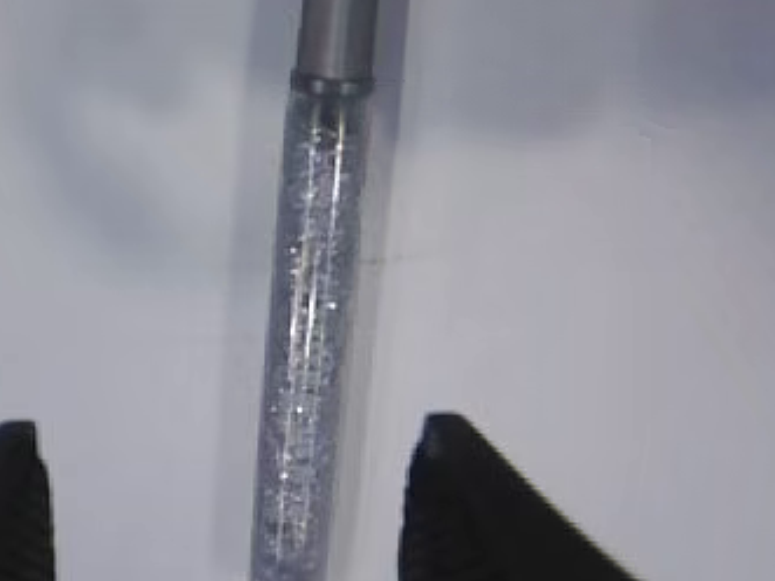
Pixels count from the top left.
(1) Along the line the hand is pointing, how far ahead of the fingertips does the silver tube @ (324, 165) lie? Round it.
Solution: approx. 3 in
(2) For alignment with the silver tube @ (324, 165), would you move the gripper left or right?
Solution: right
